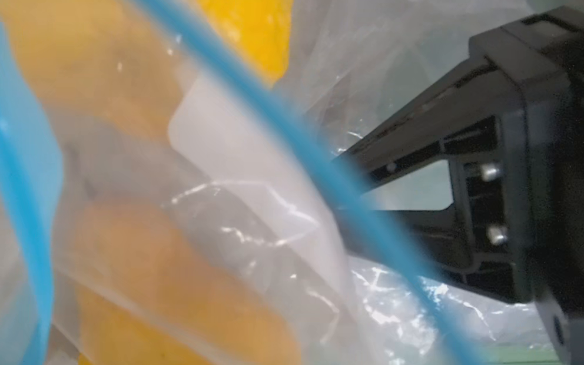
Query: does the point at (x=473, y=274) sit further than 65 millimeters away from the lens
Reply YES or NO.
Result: YES
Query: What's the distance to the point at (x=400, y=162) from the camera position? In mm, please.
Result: 146 millimeters
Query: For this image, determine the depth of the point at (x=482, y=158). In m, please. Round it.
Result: 0.13 meters
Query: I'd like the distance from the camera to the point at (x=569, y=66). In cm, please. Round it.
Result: 13 centimeters
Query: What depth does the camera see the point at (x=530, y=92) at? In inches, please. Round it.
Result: 5 inches
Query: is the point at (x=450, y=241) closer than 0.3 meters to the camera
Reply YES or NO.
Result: YES
